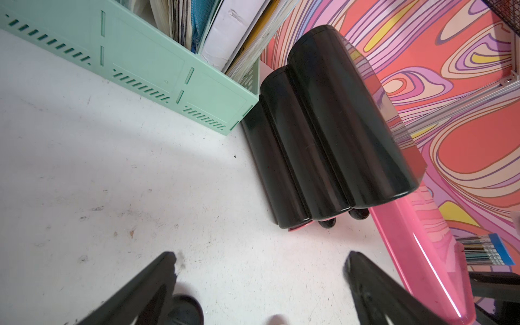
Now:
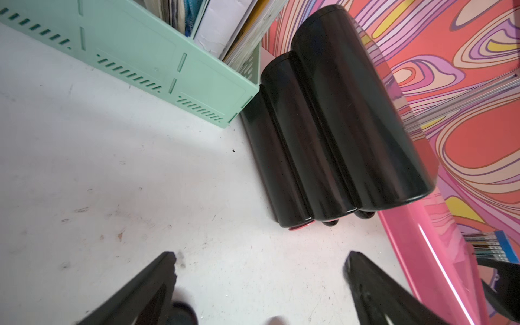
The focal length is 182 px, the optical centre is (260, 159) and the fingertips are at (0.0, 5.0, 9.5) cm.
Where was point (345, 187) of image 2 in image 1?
[340, 188]
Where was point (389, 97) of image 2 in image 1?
[376, 106]
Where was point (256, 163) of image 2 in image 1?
[256, 168]
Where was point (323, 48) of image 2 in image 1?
[316, 62]
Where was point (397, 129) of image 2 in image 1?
[384, 133]
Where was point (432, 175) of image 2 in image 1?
[417, 175]
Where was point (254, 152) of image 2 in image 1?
[254, 157]
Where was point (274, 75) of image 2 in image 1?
[273, 87]
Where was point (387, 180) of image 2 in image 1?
[376, 180]
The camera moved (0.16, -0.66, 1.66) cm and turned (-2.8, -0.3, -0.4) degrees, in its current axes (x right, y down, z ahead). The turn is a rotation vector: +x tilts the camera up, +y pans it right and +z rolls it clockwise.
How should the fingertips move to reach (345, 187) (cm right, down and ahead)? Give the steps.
Match in image 1: (340, 188)
Lens distortion: small
Corrected for the turn = (340, 188) rotated by (2.8, 0.3, 0.4) degrees = (340, 180)
Parallax in y = 180 - 187 = -7 px, too small to triangulate
Depth: about 19.8 cm
Right of the camera: about 9.3 cm
Down from the camera: about 2.8 cm
Offset = (right, down, depth) - fingertips = (9.3, 2.8, 19.8) - (0.0, 5.0, 9.5) = (9.3, -2.2, 10.3) cm
Between the fingers? no
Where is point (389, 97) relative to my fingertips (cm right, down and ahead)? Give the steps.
Match in image 1: (376, 106)
Lens distortion: small
Corrected for the turn = (376, 106) rotated by (2.8, 0.3, 0.4) degrees = (380, 97)
Parallax in x = 380 - 389 = -9 px, too small to triangulate
Depth: about 17.4 cm
Right of the camera: about 12.3 cm
Down from the camera: about -5.6 cm
Offset = (right, down, depth) - fingertips = (12.3, -5.6, 17.4) - (0.0, 5.0, 9.5) = (12.3, -10.6, 7.9) cm
Between the fingers? no
